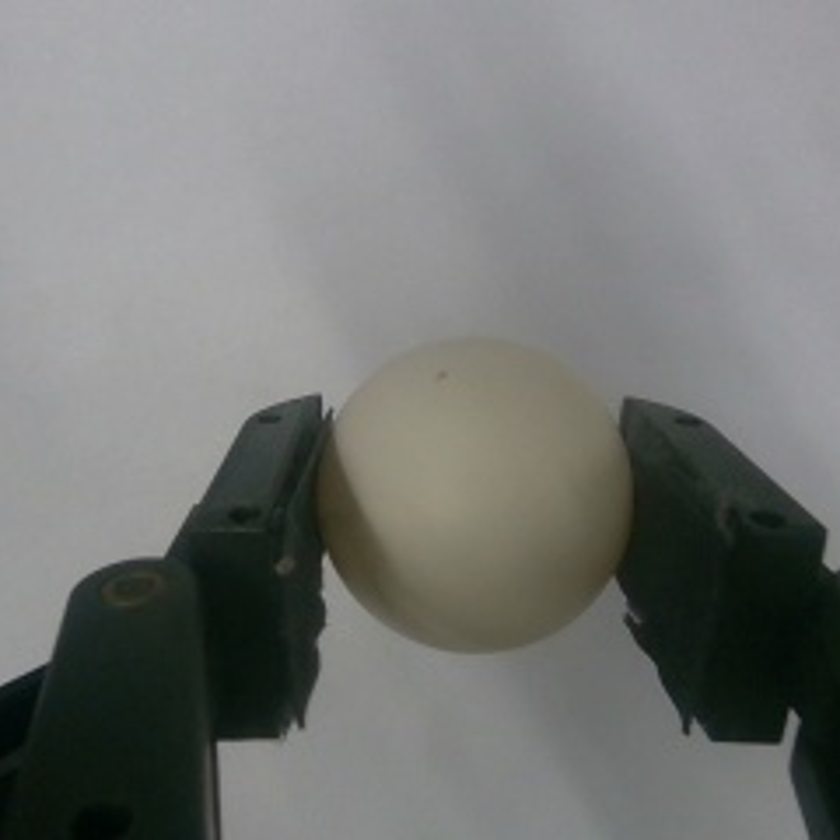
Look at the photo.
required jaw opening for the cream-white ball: 3.2 centimeters
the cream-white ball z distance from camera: 7.2 centimeters
